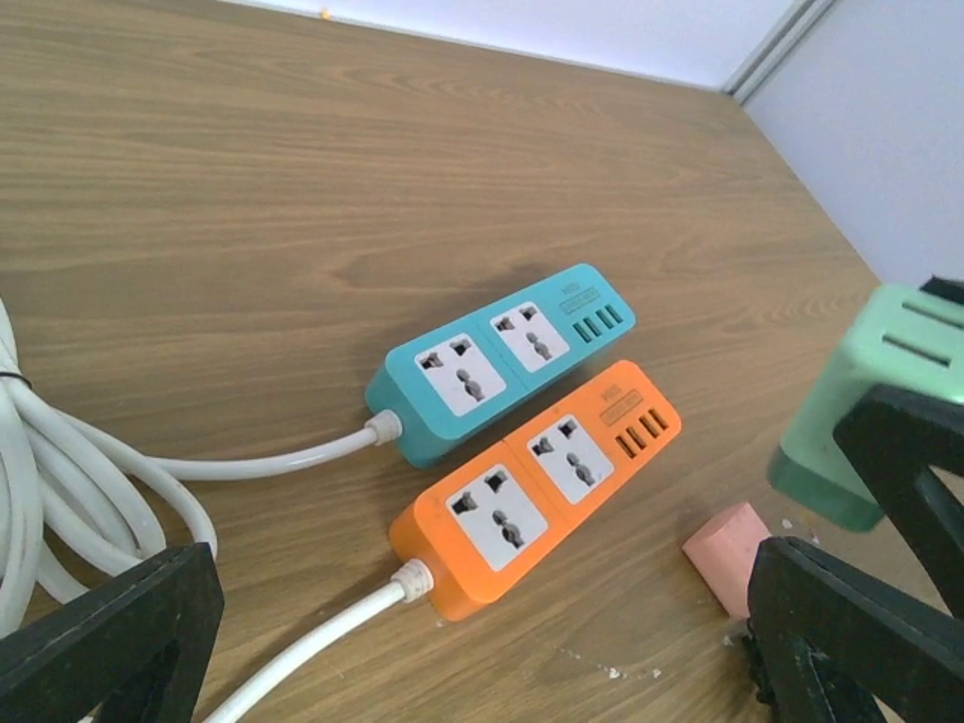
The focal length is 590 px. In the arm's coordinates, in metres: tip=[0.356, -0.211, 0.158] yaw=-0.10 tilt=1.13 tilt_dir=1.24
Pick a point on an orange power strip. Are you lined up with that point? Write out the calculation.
Orange power strip: at (493, 518)
Spot straight below the gripper: (302, 693)
Gap right in the image ≈ 0.058 m
Gap up in the image ≈ 0.060 m
Image right, in the arm's axes = (cos(yaw), sin(yaw)) = (cos(-0.10), sin(-0.10)) = (0.995, -0.100)
Image up, in the arm's axes = (-sin(yaw), cos(yaw)) = (0.100, 0.995)
Move = gap right * image right + gap up * image up = 0.058 * (0.995, -0.100) + 0.060 * (0.100, 0.995) = (0.064, 0.054) m
Goal = tip + move = (0.356, -0.211) + (0.064, 0.054) = (0.420, -0.157) m
Length of the move = sqrt(0.064^2 + 0.054^2) = 0.084 m
Lined up (within 0.02 m)? 0.084 >= 0.02, so no
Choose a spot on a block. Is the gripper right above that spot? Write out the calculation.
Block: at (720, 549)
Spot straight below the gripper: (302, 693)
Gap right in the image ≈ 0.184 m
Gap up in the image ≈ 0.067 m
Image right, in the arm's axes = (cos(yaw), sin(yaw)) = (cos(-0.10), sin(-0.10)) = (0.995, -0.100)
Image up, in the arm's axes = (-sin(yaw), cos(yaw)) = (0.100, 0.995)
Move = gap right * image right + gap up * image up = 0.184 * (0.995, -0.100) + 0.067 * (0.100, 0.995) = (0.190, 0.048) m
Goal = tip + move = (0.356, -0.211) + (0.190, 0.048) = (0.546, -0.163) m
Length of the move = sqrt(0.190^2 + 0.048^2) = 0.196 m
Lined up (within 0.02 m)? 0.196 >= 0.02, so no
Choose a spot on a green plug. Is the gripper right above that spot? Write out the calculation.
Green plug: at (906, 338)
Spot straight below the gripper: (302, 693)
Gap right in the image ≈ 0.082 m
Gap up in the image ≈ 0.048 m
Image right, in the arm's axes = (cos(yaw), sin(yaw)) = (cos(-0.10), sin(-0.10)) = (0.995, -0.100)
Image up, in the arm's axes = (-sin(yaw), cos(yaw)) = (0.100, 0.995)
Move = gap right * image right + gap up * image up = 0.082 * (0.995, -0.100) + 0.048 * (0.100, 0.995) = (0.086, 0.040) m
Goal = tip + move = (0.356, -0.211) + (0.086, 0.040) = (0.442, -0.171) m
Length of the move = sqrt(0.086^2 + 0.040^2) = 0.095 m
Lined up (within 0.02 m)? 0.095 >= 0.02, so no
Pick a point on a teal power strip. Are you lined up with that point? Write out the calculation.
Teal power strip: at (457, 377)
Spot straight below the gripper: (302, 693)
Gap right in the image ≈ 0.041 m
Gap up in the image ≈ 0.124 m
Image right, in the arm's axes = (cos(yaw), sin(yaw)) = (cos(-0.10), sin(-0.10)) = (0.995, -0.100)
Image up, in the arm's axes = (-sin(yaw), cos(yaw)) = (0.100, 0.995)
Move = gap right * image right + gap up * image up = 0.041 * (0.995, -0.100) + 0.124 * (0.100, 0.995) = (0.053, 0.119) m
Goal = tip + move = (0.356, -0.211) + (0.053, 0.119) = (0.409, -0.092) m
Length of the move = sqrt(0.053^2 + 0.119^2) = 0.130 m
Lined up (within 0.02 m)? 0.130 >= 0.02, so no
